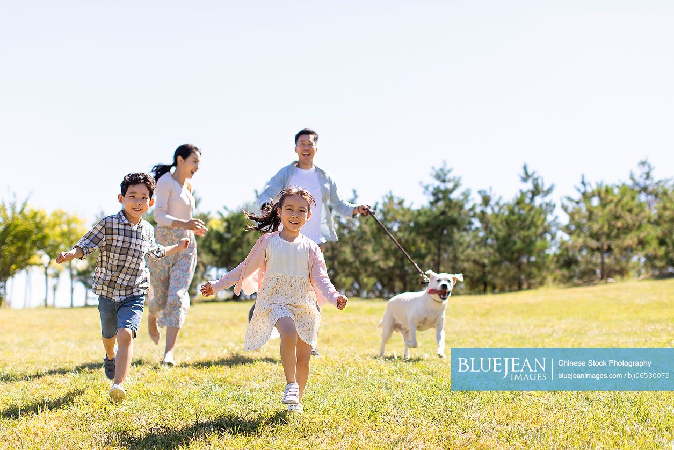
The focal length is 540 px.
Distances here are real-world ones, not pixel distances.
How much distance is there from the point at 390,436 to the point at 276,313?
1.24 metres

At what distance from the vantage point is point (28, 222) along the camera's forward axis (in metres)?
31.8

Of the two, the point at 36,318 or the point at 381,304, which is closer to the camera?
the point at 36,318

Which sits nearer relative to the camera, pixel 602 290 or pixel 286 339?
pixel 286 339

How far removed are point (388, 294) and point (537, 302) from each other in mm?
16300

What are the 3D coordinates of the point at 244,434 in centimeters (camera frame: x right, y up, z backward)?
(-62, -141, -363)

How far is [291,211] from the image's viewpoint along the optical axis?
4.27 metres

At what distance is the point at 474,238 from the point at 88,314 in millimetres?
21741

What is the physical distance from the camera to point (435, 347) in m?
8.19

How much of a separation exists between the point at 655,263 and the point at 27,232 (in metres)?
36.1

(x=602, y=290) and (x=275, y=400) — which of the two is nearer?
(x=275, y=400)

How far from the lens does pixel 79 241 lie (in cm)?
473

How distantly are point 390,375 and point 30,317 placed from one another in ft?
50.5

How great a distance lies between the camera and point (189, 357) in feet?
22.1

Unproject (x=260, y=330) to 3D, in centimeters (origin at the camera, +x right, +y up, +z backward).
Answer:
(-60, -83, -425)

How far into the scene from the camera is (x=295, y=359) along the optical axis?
13.7 ft

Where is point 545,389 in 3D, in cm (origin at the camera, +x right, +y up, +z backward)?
(188, -148, -486)

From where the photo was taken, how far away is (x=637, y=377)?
5.36m

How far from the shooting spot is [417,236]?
32.1 meters

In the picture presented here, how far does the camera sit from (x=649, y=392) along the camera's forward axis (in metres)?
4.74

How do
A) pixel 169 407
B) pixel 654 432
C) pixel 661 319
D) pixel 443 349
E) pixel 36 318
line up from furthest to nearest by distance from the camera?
pixel 36 318 > pixel 661 319 > pixel 443 349 > pixel 169 407 > pixel 654 432

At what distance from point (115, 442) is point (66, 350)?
511 centimetres

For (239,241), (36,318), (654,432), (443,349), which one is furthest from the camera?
(239,241)
